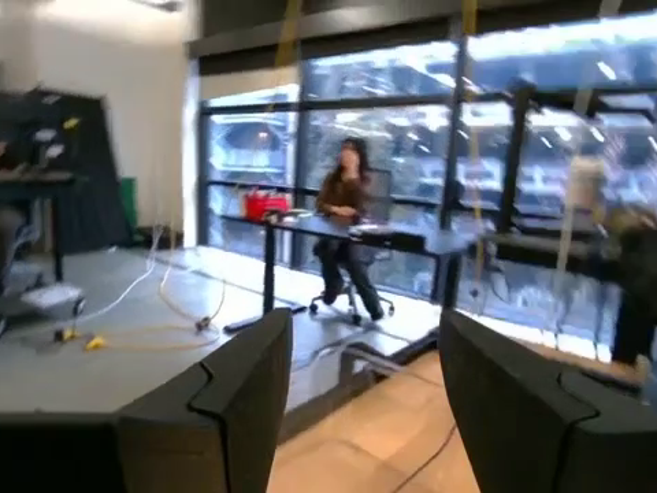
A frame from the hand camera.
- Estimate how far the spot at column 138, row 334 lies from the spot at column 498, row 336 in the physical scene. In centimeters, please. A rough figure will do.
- Approximately 308 centimeters
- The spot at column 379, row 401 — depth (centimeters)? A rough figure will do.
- Approximately 59 centimeters
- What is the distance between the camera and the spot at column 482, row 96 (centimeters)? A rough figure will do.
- Approximately 322 centimeters
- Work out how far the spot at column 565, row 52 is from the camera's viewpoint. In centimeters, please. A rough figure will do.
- Approximately 281 centimeters
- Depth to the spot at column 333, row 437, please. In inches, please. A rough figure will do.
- Approximately 20 inches
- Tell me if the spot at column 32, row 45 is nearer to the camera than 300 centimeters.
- No
